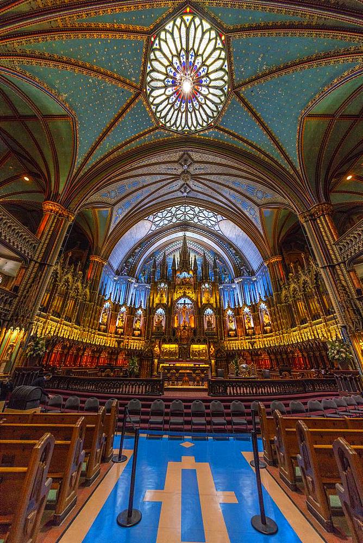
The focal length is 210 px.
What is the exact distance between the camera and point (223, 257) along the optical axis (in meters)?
27.4

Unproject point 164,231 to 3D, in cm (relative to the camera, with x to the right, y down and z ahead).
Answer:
(-218, -532, 2744)

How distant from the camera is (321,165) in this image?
46.1ft

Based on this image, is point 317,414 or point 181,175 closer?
point 317,414

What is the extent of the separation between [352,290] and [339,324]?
1932 millimetres

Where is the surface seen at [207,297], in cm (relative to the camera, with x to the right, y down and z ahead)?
(305, 299, 2414)

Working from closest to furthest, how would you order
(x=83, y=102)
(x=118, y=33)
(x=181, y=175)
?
(x=118, y=33) < (x=83, y=102) < (x=181, y=175)

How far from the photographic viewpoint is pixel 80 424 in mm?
2943

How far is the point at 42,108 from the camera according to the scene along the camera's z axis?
12031 millimetres

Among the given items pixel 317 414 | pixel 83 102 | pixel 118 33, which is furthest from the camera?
pixel 83 102

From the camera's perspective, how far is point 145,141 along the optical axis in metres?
15.7

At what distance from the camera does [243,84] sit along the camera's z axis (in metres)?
12.3

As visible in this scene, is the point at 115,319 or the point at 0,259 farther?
the point at 115,319

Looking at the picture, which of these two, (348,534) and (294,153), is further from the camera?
(294,153)

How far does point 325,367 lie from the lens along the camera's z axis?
13.2 meters

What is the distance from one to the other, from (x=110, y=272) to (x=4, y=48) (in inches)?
670

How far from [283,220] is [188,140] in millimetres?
11259

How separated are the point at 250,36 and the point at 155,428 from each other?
56.3ft

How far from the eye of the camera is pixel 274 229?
65.7 ft

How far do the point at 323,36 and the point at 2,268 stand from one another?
2219 cm

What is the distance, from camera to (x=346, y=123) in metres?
12.9

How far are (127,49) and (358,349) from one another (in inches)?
744

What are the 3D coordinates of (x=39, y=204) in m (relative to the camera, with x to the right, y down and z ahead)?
(-12.11, -5.72, 17.78)
